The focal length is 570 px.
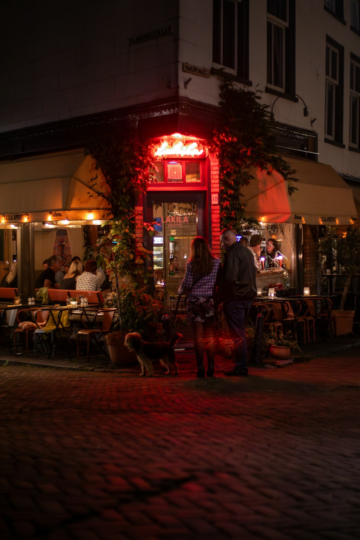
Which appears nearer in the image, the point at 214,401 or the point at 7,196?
the point at 214,401

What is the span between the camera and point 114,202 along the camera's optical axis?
10062 mm

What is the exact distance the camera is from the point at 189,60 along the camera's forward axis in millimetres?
9844

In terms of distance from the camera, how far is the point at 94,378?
8.45 metres

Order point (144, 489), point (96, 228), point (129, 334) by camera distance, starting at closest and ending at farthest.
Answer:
1. point (144, 489)
2. point (129, 334)
3. point (96, 228)

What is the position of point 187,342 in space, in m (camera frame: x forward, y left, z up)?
(10.30, -0.13, -1.31)

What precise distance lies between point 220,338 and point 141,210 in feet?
8.73

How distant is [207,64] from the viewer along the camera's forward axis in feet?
33.6

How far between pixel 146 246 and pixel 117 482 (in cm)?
646

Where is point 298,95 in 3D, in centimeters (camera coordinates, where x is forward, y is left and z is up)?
(1320, -273, 400)

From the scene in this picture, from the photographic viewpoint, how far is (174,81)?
974 cm

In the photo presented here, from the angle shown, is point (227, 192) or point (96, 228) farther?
point (96, 228)

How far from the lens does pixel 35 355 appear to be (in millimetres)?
10391

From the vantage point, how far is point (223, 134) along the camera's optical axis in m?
10.2

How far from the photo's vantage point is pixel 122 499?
3979 millimetres

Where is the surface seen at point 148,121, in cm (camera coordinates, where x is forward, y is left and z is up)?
(1005, 56, 260)

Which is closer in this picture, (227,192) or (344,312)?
(227,192)

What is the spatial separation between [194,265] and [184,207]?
9.38 ft

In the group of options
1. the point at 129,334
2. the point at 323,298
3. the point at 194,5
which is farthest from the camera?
the point at 323,298

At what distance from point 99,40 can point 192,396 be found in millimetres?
7268

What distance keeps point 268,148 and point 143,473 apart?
24.6ft

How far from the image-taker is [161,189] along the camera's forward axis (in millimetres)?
10570

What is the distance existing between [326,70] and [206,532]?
14.0m
